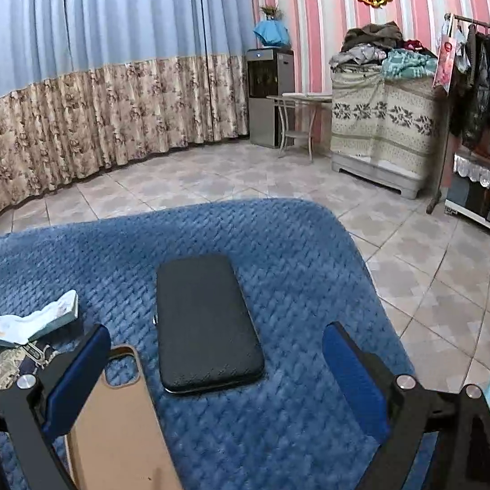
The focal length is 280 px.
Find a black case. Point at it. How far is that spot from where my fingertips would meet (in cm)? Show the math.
Where the fingertips would meet: at (217, 321), depth ≈ 12.9 cm
Black case: at (209, 348), depth ≈ 20.7 cm
Ahead = object depth - fingertip depth = 20.7 - 12.9 = 7.8 cm
Right of the fingertips ≈ -0.5 cm
Down from the fingertips ≈ 4.5 cm
Straight-line distance = √(ahead² + right² + down²) = √(7.8² + (-0.5)² + 4.5²) = 9.0 cm
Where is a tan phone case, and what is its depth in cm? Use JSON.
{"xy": [122, 470], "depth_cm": 13.3}
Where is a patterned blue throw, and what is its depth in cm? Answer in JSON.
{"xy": [272, 456], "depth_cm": 14.1}
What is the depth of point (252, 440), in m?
0.153
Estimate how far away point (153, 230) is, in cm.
37.0
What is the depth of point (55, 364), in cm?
7.4
